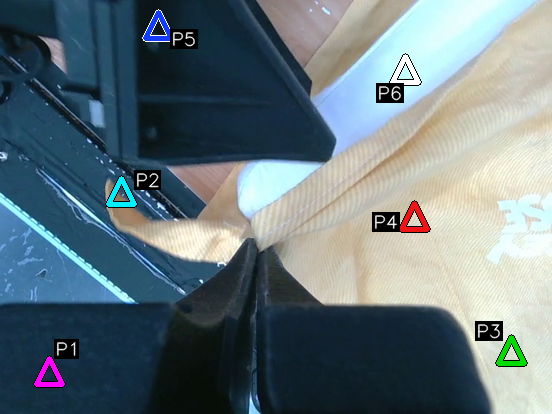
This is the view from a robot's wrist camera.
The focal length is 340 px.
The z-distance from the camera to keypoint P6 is 214 millimetres.
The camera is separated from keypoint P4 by 285 millimetres.
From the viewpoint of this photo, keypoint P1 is 30 millimetres away.
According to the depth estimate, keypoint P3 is 320 millimetres from the camera.
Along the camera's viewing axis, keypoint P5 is 104 millimetres out.
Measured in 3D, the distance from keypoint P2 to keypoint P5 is 288 millimetres.
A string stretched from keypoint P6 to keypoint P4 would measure 125 millimetres.
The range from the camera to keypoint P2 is 358 millimetres.
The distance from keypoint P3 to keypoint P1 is 402 millimetres.
